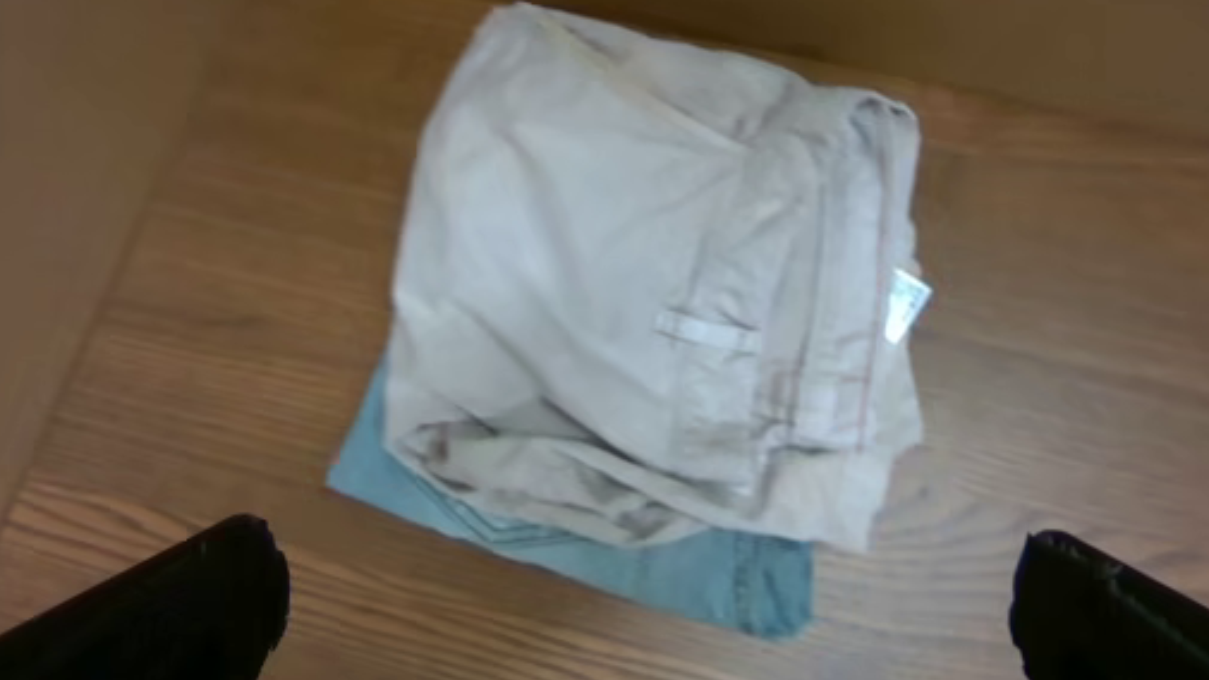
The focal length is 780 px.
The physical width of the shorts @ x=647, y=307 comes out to 0.290 meters.
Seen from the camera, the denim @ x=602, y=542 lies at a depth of 0.391 meters.
